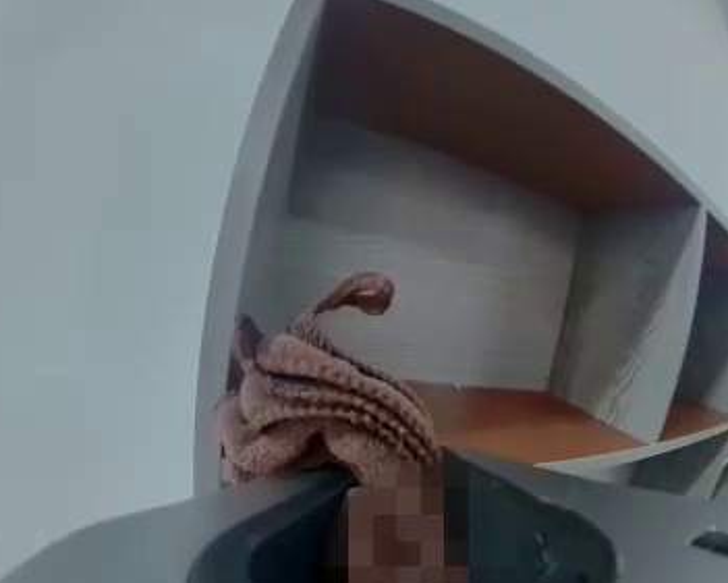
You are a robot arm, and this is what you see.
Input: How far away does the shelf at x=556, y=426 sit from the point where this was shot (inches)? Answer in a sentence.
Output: From the lens, the shelf at x=556, y=426 is about 8.2in away.
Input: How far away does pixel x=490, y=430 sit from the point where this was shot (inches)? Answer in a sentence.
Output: From the lens, pixel x=490, y=430 is about 7.5in away.
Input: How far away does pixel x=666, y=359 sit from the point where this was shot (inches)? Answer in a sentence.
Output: From the lens, pixel x=666, y=359 is about 7.2in away.
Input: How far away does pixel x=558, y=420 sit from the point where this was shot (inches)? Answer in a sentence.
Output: From the lens, pixel x=558, y=420 is about 8.7in away.
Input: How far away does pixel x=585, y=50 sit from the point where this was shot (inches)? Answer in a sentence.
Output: From the lens, pixel x=585, y=50 is about 11.4in away.
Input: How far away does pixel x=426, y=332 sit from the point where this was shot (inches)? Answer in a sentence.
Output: From the lens, pixel x=426, y=332 is about 10.5in away.
